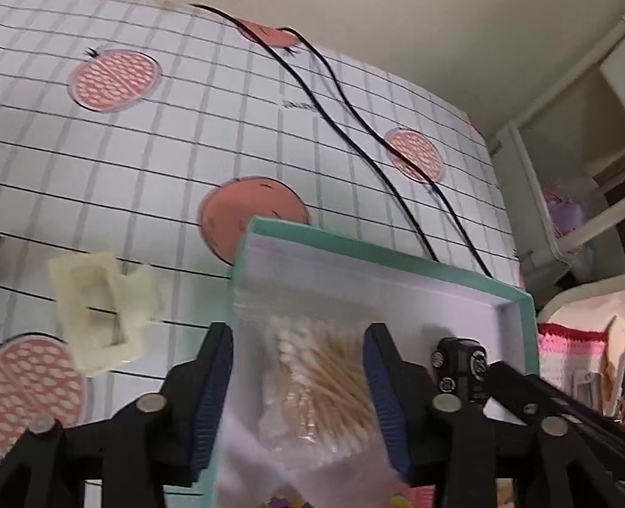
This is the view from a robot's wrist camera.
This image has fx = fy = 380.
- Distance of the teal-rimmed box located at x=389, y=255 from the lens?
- From the lens, the teal-rimmed box located at x=389, y=255 is about 21.7 cm away.
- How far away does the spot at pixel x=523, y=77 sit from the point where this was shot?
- From the viewpoint of this photo, the spot at pixel x=523, y=77 is 39.7 cm away.
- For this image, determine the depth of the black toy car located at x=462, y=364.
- From where the picture was taken, the black toy car located at x=462, y=364 is about 20.9 cm away.
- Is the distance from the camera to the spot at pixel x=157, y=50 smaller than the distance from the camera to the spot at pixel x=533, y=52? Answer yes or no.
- yes
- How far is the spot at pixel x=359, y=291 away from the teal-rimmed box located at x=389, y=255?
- As the crow flies, the spot at pixel x=359, y=291 to the teal-rimmed box located at x=389, y=255 is 2.9 cm.
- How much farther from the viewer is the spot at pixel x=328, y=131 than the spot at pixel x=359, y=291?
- The difference in camera distance, the spot at pixel x=328, y=131 minus the spot at pixel x=359, y=291, is 5.5 cm.
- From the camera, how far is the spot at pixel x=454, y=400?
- The camera depth at the spot at pixel x=454, y=400 is 7.8 cm.
